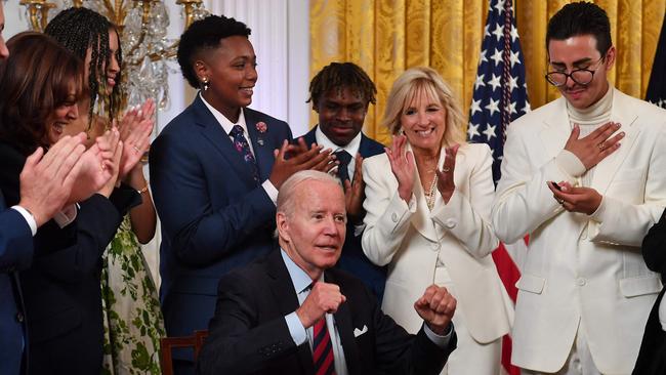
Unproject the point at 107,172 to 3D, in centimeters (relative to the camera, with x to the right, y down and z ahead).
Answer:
(-59, -4, 275)

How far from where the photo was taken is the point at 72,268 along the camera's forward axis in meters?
2.71

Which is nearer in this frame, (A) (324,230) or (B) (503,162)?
(A) (324,230)

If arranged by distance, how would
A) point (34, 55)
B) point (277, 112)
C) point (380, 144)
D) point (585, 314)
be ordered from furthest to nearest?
point (277, 112) → point (380, 144) → point (585, 314) → point (34, 55)

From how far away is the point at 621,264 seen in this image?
358cm

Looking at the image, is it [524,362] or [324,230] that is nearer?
[324,230]

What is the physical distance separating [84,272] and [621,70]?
4347 mm

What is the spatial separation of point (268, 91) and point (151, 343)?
2.60 metres

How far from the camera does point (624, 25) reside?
20.6ft

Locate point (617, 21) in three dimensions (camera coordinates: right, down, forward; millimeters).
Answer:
(1675, -981, 6254)

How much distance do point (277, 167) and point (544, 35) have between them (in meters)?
3.02

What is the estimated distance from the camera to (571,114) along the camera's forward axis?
378 centimetres

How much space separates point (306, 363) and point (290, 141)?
4.77 feet

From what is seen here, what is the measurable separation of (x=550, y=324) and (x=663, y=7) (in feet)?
10.8

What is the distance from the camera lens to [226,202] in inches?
150

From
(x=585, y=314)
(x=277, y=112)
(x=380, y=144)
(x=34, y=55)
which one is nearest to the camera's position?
(x=34, y=55)

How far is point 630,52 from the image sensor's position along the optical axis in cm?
624

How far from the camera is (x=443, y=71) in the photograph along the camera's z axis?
6129 millimetres

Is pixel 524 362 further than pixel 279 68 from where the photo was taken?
No

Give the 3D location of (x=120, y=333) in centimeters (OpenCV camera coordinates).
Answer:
(-70, 48, 348)

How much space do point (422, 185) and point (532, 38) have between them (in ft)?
7.93

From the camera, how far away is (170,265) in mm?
3834

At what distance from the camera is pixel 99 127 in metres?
3.69
